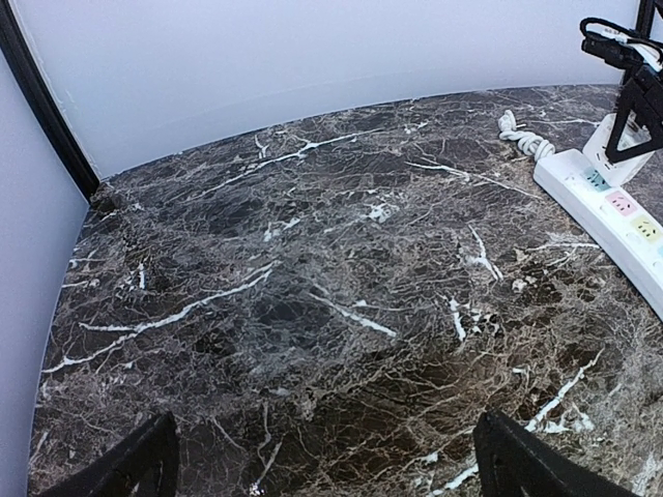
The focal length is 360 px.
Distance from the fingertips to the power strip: 0.354 metres.
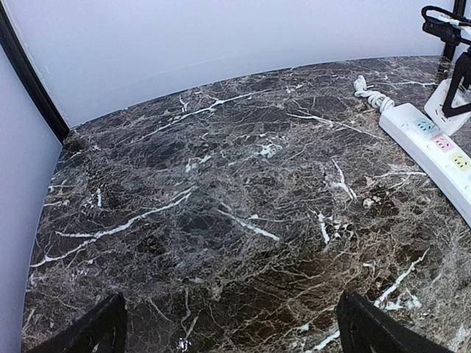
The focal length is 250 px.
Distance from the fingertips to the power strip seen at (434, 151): 0.355 metres.
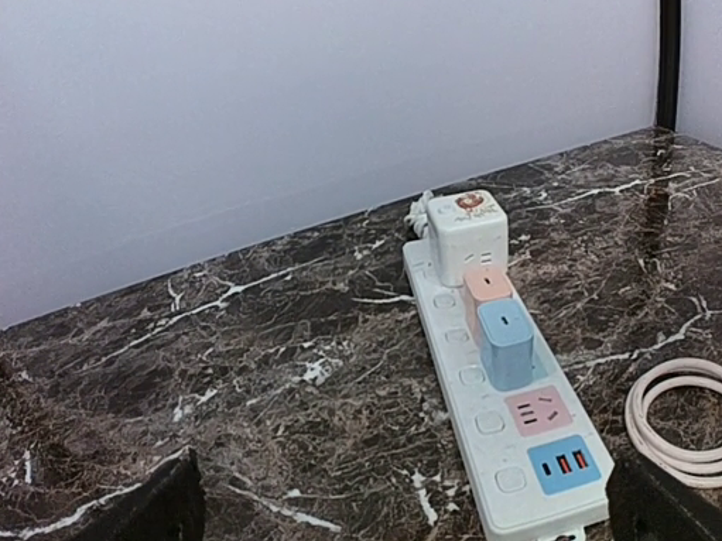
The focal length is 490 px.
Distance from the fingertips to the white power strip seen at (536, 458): 0.182 metres.
